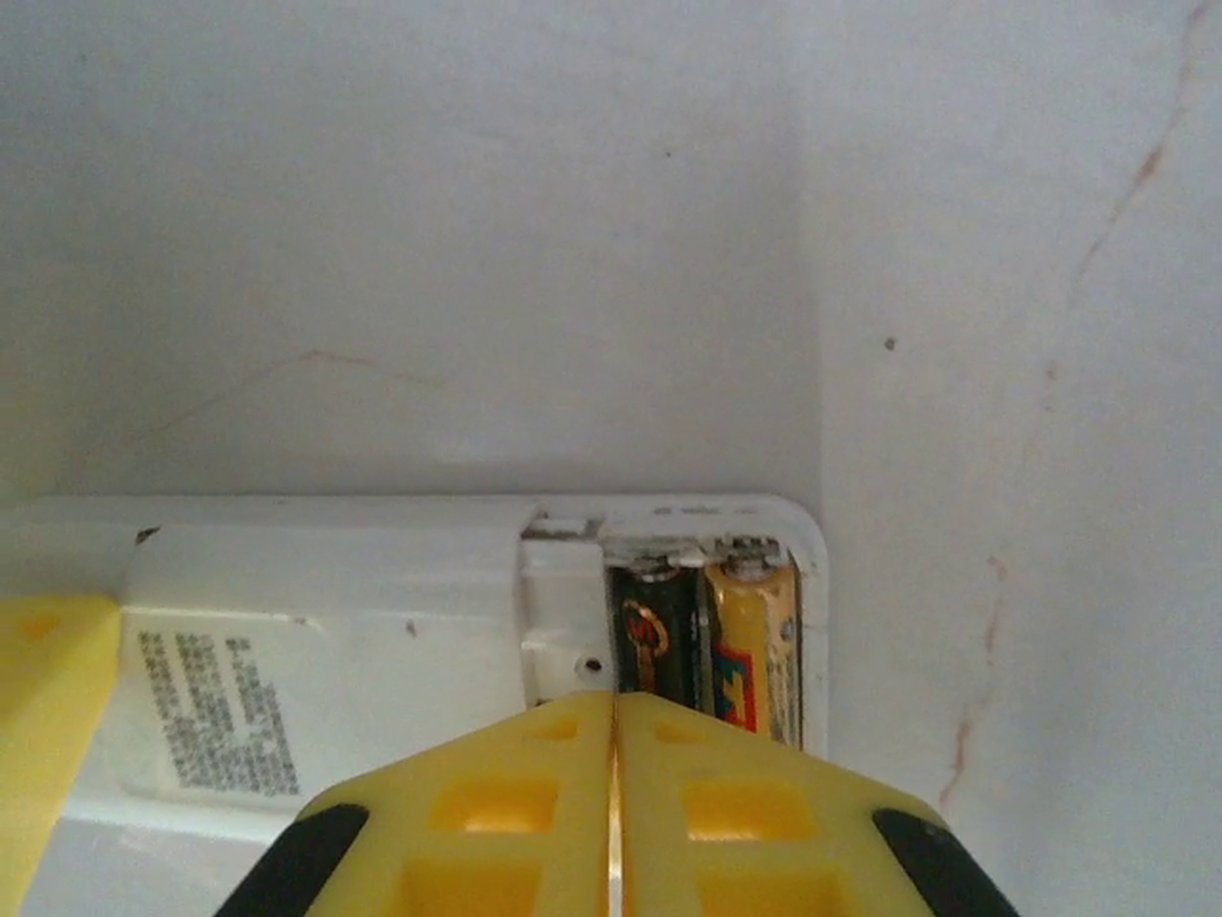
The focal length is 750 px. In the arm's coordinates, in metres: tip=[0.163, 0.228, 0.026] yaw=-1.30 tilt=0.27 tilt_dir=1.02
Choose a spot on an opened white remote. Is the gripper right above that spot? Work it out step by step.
Opened white remote: at (327, 595)
Spot straight below the gripper: (635, 669)
Error right in the picture ≈ -0.036 m
Error up in the picture ≈ 0.015 m
Picture right, in the arm's axes = (cos(yaw), sin(yaw)) = (cos(-1.30), sin(-1.30)) = (0.267, -0.964)
Picture up, in the arm's axes = (-sin(yaw), cos(yaw)) = (0.964, 0.267)
Move = error right × picture right + error up × picture up = -0.036 × (0.267, -0.964) + 0.015 × (0.964, 0.267) = (0.005, 0.039) m
Goal = tip + move = (0.163, 0.228) + (0.005, 0.039) = (0.168, 0.267) m
Length of the move = √(0.005² + 0.039²) = 0.039 m
Lined up (within 0.02 m)? 0.039 ≥ 0.02, so no
